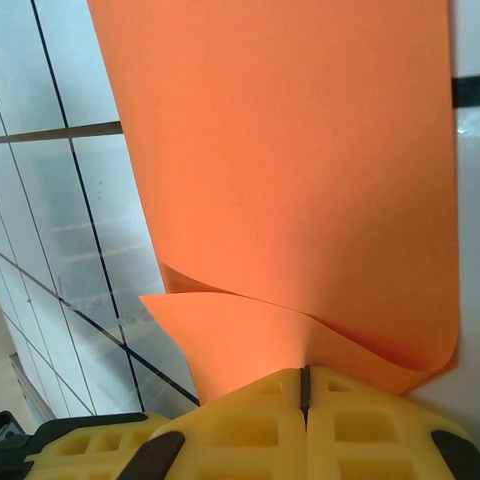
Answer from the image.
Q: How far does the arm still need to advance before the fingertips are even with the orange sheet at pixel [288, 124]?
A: 0.009 meters
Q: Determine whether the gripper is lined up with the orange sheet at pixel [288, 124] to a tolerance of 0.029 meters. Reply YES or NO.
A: NO
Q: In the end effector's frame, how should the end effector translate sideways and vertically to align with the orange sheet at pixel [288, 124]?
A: left by 0.004 meters, then up by 0.059 meters
